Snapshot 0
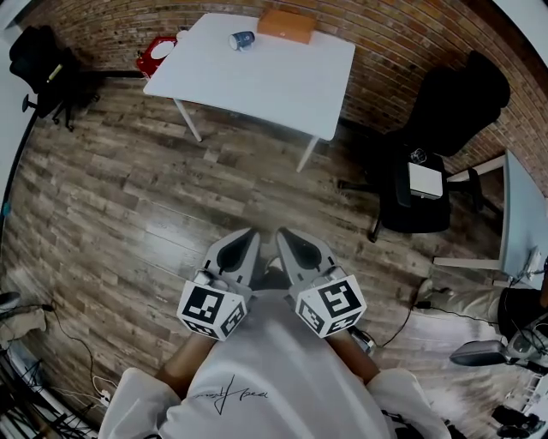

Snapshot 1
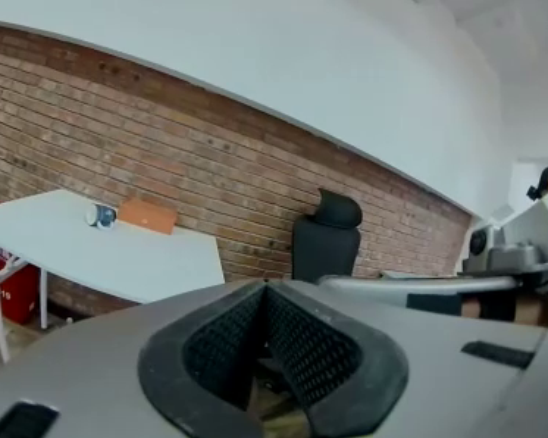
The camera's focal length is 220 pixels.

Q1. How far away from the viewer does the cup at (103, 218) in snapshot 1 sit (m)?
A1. 0.658m

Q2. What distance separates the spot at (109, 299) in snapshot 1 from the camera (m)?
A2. 0.995m

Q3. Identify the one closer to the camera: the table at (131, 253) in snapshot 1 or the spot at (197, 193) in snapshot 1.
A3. the table at (131, 253) in snapshot 1

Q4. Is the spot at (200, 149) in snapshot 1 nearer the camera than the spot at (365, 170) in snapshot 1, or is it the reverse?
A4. the spot at (200, 149) in snapshot 1

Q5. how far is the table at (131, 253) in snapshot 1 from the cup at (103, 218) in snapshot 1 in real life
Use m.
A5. 0.187m

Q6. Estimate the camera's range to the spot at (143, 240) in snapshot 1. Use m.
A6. 0.741m

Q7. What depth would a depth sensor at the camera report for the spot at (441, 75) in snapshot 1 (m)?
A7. 1.209m

